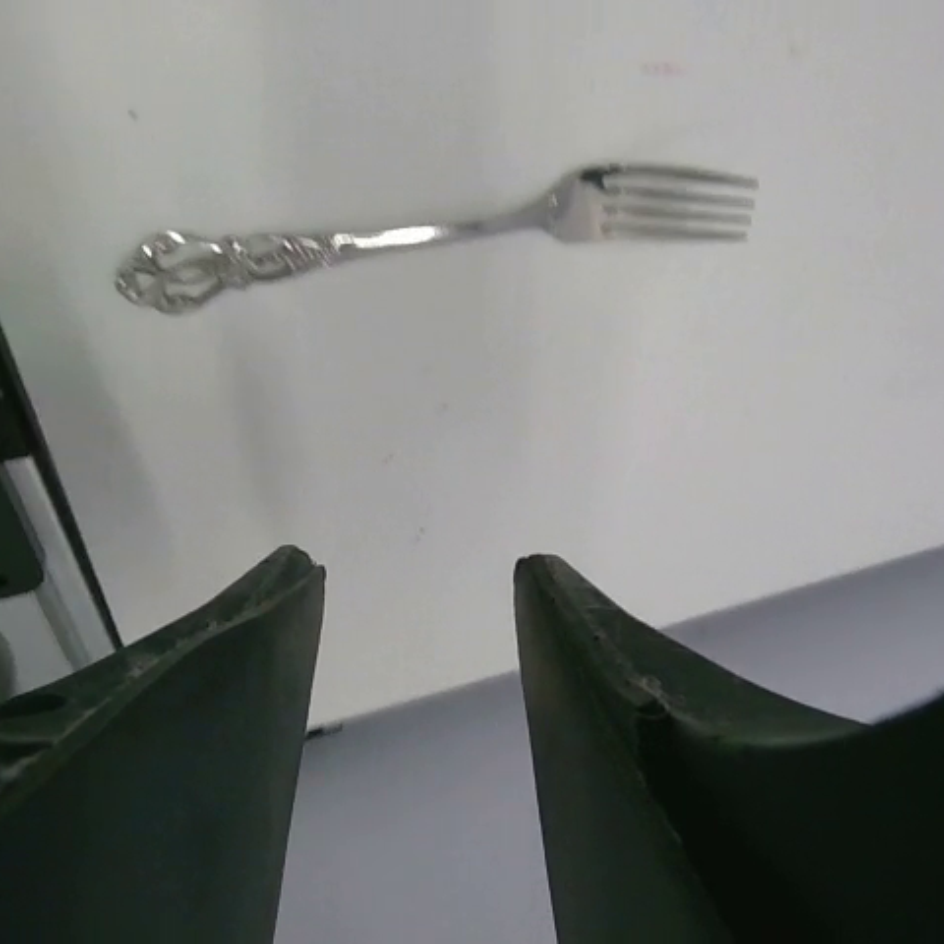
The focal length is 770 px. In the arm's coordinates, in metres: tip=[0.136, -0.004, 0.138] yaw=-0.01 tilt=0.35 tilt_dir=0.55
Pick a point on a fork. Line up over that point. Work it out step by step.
Fork: at (179, 270)
Spot straight below the gripper: (300, 279)
Error right in the image: about -0.036 m
Error up in the image: about 0.009 m
Image right, in the arm's axes = (cos(yaw), sin(yaw)) = (cos(-0.01), sin(-0.01)) = (1.000, -0.010)
Image up, in the arm's axes = (-sin(yaw), cos(yaw)) = (0.010, 1.000)
Move = error right * image right + error up * image up = -0.036 * (1.000, -0.010) + 0.009 * (0.010, 1.000) = (-0.036, 0.009) m
Target = tip + move = (0.136, -0.004) + (-0.036, 0.009) = (0.100, 0.005) m
Length of the move = sqrt((-0.036)^2 + 0.009^2) = 0.037 m
Already lined up (within 0.02 m)? 0.037 >= 0.02, so no
